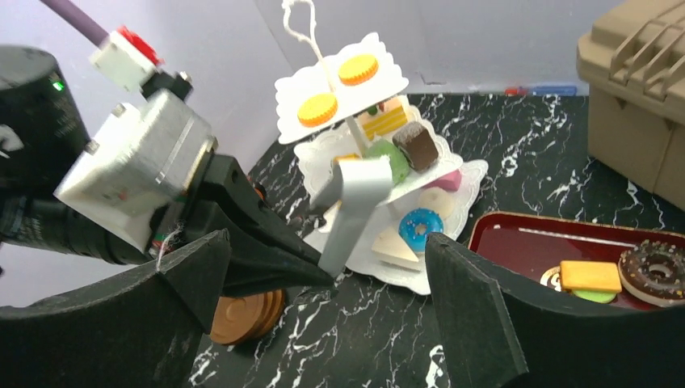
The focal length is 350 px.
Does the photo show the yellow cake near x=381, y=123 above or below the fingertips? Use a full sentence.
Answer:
In the photo, the yellow cake near x=381, y=123 is above the fingertips.
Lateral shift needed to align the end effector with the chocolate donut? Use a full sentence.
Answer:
The off-center distance of the chocolate donut from the gripper centerline is 338 mm to the right.
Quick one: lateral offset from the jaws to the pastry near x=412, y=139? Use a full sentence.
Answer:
The left-right offset of the pastry near x=412, y=139 with respect to the end effector is 92 mm to the right.
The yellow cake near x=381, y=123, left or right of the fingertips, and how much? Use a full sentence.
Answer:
To be in line with the yellow cake near x=381, y=123, the fingertips should slide 68 mm to the right.
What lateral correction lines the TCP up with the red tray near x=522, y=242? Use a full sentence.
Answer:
I need to move sideways to line up with the red tray, and the move is 252 mm to the right.
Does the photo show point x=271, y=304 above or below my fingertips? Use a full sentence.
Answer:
In the photo, point x=271, y=304 is below the fingertips.
